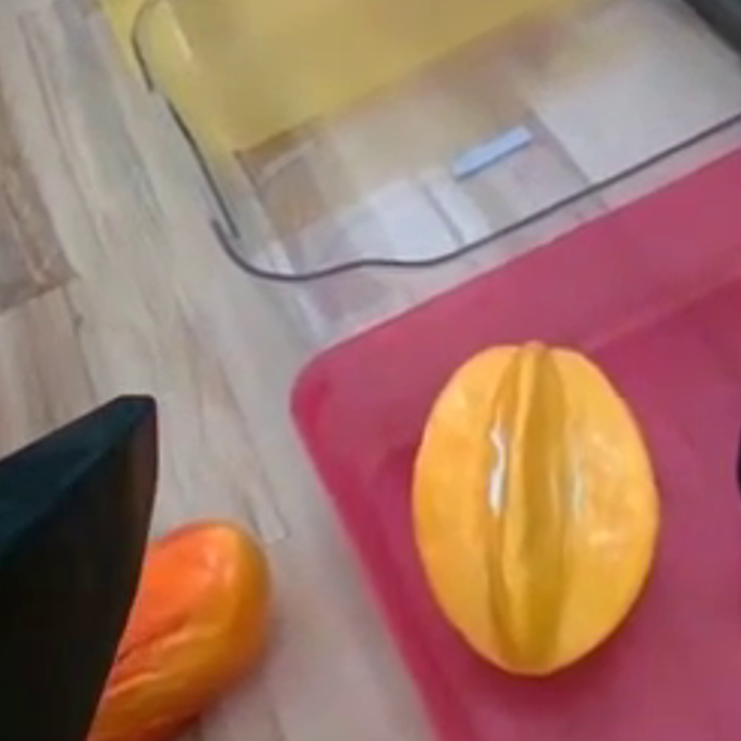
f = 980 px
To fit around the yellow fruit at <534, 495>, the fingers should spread 7.4 cm.
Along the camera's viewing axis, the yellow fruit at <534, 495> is 28.8 cm out.
